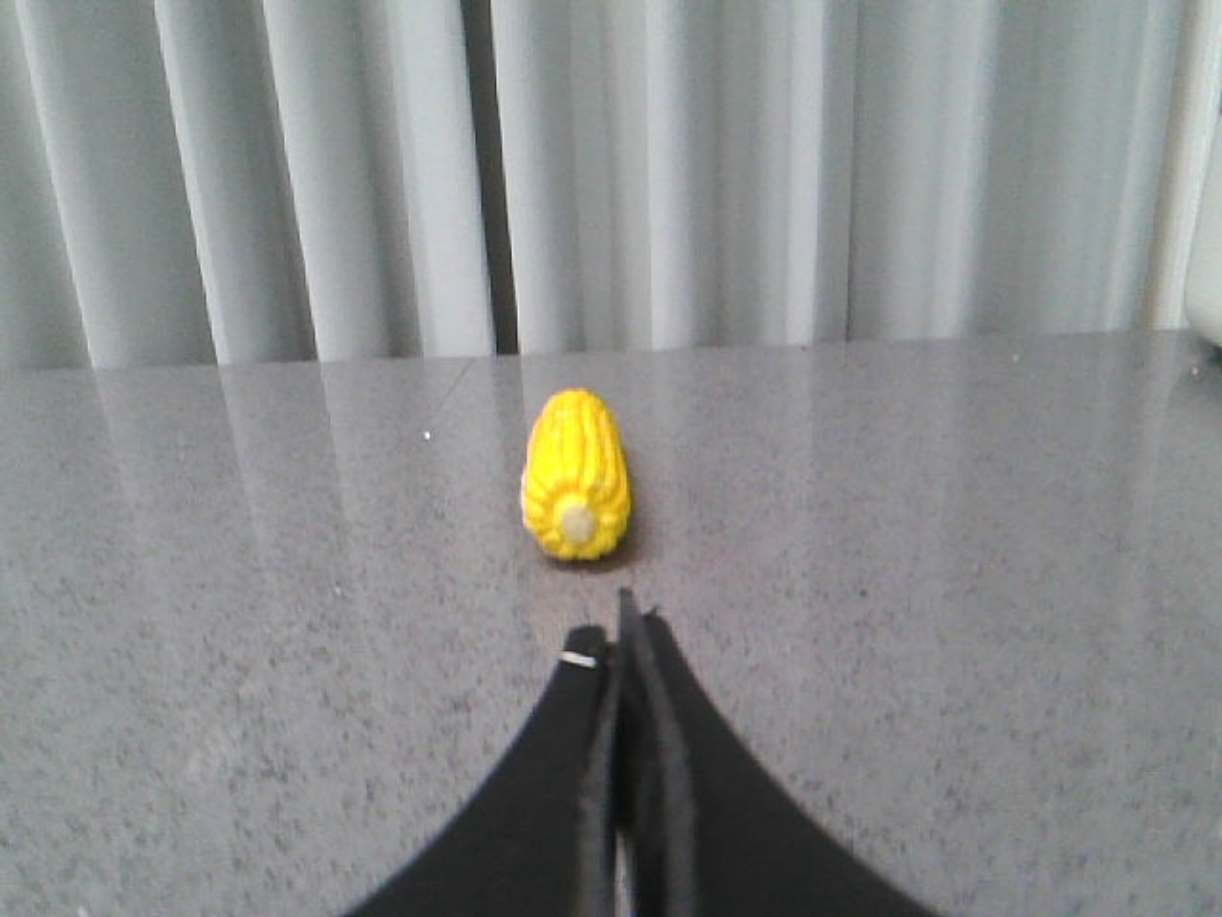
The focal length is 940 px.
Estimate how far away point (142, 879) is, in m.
0.259
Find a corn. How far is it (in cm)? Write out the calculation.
Position in the image: (575, 476)
Edge pixels: (524, 474), (627, 474)
Size in the image = 627 − 524 = 103 px
Physical size ≈ 4.7 cm
Depth = focal length × physical size / size in the image = 940 × 4.7 / 103 = 42.9 cm
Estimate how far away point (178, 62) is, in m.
0.724
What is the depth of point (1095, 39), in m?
0.708
